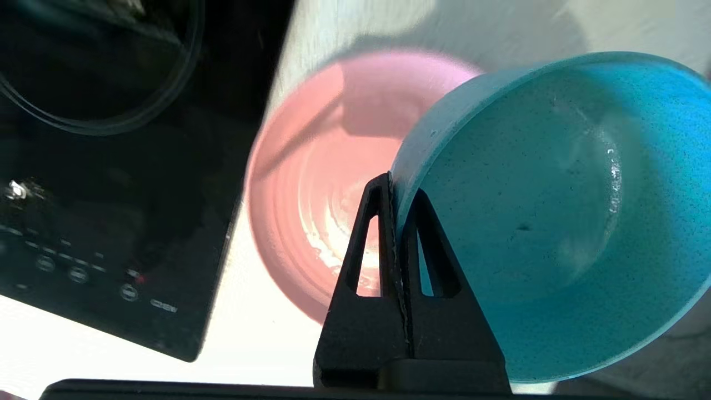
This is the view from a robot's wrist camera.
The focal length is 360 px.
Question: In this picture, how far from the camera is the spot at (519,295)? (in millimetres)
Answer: About 164 millimetres

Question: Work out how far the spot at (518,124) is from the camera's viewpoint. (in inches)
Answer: About 5.7 inches

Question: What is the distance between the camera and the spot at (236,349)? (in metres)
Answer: About 0.303 metres

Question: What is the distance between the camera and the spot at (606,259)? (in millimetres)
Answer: About 153 millimetres

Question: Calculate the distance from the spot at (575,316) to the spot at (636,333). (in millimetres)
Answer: About 21 millimetres

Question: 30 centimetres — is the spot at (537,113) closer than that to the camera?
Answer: Yes

